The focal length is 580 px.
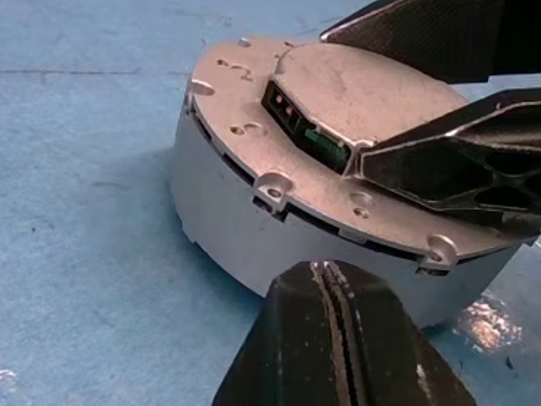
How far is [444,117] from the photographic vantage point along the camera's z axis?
11.5cm

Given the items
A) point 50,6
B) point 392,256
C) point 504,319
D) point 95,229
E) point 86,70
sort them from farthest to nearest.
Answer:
point 50,6 → point 86,70 → point 504,319 → point 95,229 → point 392,256

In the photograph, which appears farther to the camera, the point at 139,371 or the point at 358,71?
the point at 358,71

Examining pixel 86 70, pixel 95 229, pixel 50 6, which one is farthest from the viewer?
pixel 50 6

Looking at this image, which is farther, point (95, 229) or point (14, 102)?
point (14, 102)

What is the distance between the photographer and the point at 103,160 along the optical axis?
0.160 m

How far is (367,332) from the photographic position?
0.235 feet

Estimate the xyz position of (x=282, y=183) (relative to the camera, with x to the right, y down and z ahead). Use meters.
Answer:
(0.002, -0.004, 0.117)

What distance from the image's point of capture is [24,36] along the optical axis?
0.642 feet

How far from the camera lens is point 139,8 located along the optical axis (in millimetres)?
245

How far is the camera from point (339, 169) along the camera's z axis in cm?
12.1

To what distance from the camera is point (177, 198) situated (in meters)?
0.141

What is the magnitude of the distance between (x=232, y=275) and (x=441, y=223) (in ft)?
0.154

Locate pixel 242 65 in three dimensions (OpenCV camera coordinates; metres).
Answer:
(-0.007, -0.034, 0.147)

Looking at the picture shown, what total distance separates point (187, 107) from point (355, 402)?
8.6 centimetres

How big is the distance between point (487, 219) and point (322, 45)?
0.064 meters

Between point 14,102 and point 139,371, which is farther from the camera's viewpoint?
point 14,102

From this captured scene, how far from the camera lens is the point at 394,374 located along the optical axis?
66 millimetres

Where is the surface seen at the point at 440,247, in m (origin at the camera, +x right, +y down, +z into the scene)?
(0.033, 0.009, 0.115)

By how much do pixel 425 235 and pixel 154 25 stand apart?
0.537 feet

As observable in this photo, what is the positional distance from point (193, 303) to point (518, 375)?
0.086 meters

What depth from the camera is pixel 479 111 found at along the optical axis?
0.366 ft

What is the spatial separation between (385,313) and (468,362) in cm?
8.2
